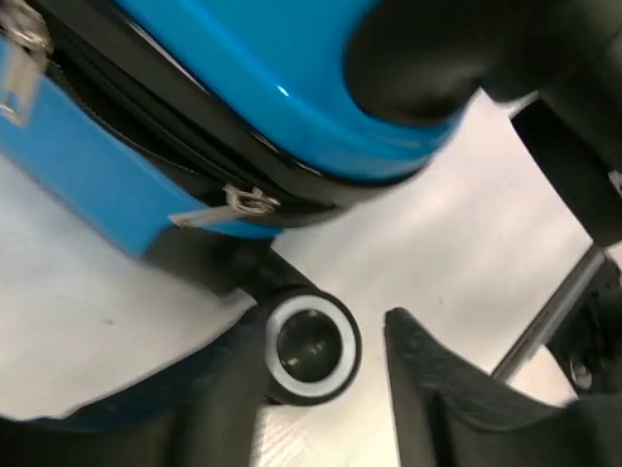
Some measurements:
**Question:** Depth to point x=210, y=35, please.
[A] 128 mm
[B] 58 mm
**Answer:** A

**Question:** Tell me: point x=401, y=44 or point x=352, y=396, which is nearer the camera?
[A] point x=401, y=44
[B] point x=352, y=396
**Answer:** A

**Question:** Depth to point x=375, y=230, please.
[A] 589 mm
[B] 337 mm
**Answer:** B

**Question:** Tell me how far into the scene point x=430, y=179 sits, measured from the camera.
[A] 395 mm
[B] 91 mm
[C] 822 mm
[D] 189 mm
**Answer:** A

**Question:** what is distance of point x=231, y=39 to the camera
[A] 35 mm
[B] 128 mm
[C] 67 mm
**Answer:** B

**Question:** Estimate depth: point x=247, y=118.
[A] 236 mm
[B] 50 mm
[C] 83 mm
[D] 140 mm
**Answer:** D

